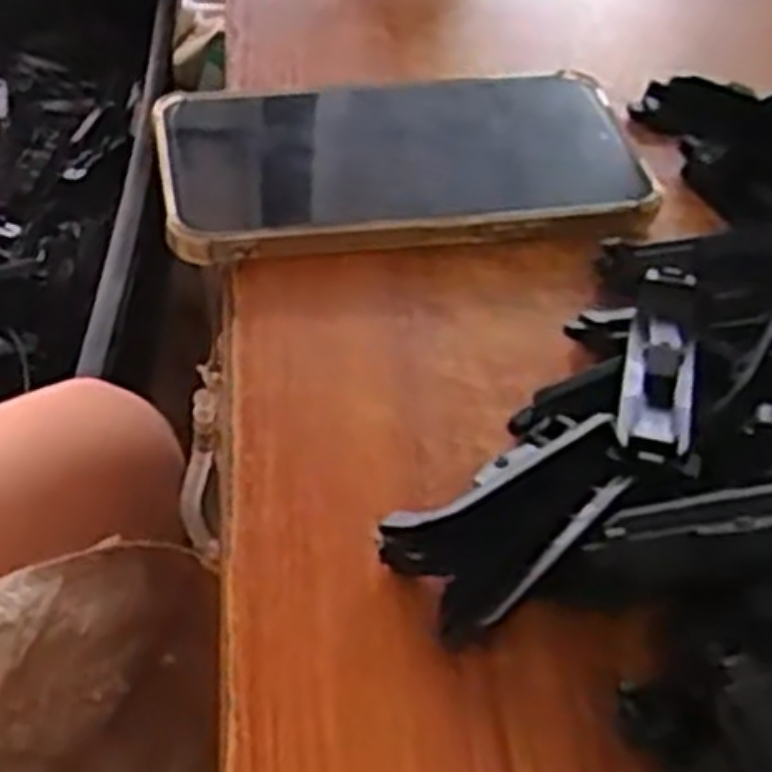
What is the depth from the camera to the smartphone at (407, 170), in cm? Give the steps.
Edges: (159, 183), (635, 147)
Actual span across the line of sight ≈ 16.8 cm
Span in the image = √((635 − 159)² + (183 − 147)²) = 477 px
Focal length ≈ 1160 px
Distance = focal length × actual span / span in the image = 1160 × 16.8 / 477 = 40.9 cm
